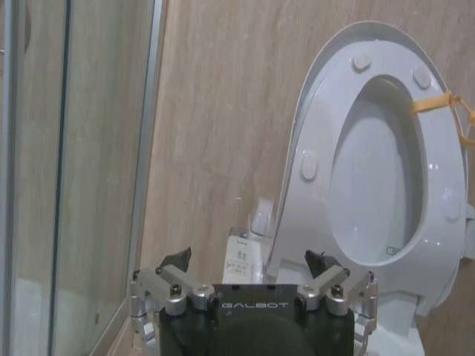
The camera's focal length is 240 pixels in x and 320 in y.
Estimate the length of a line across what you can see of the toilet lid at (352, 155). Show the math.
Real size: about 35.5 cm
Edge pixels: (290, 145), (464, 175)
Size in pixels = sqrt((464 - 290)^2 + (175 - 145)^2) = 177 px
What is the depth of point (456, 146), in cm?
48.5
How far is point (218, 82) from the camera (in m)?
0.789
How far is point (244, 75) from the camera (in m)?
0.784
